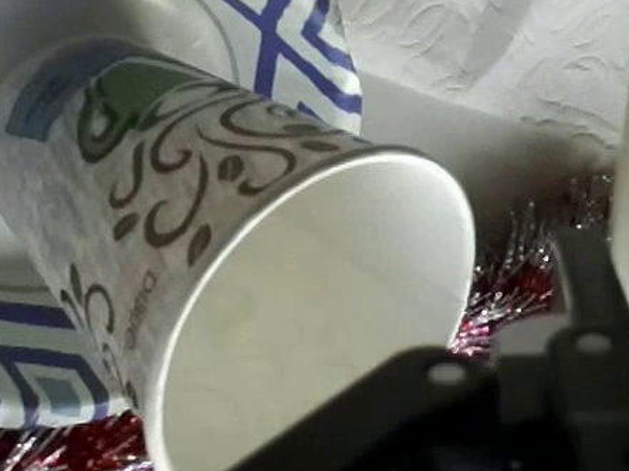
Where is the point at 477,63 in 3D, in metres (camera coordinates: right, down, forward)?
(0.061, -0.064, 0.380)

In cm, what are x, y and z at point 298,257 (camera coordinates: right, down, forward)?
(-0.3, 0.5, 23.6)

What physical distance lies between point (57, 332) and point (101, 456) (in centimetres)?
5.2

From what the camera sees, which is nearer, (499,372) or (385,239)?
(499,372)

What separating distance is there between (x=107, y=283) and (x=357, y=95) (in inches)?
4.39

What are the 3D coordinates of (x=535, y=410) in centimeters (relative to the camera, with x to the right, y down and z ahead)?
(2.6, 2.1, 12.2)

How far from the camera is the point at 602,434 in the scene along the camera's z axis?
0.101 metres

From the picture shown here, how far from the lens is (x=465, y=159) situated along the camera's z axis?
1.322ft

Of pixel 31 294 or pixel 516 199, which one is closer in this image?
pixel 31 294

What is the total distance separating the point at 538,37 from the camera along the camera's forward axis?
39.6 cm

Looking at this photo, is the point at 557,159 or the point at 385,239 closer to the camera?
the point at 385,239

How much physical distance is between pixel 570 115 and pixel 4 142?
0.249m

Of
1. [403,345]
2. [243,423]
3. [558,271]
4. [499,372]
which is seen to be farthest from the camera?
[403,345]

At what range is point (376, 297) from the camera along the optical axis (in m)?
0.251

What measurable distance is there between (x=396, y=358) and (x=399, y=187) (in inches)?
4.00

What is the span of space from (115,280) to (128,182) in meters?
0.022

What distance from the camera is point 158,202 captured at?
22.0 cm

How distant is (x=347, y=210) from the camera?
0.230 metres

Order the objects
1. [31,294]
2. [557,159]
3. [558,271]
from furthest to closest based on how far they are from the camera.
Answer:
[557,159] > [31,294] > [558,271]

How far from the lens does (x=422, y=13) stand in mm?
351

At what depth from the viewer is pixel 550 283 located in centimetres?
43.5

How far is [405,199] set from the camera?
0.747ft

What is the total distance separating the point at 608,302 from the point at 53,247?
0.145 metres
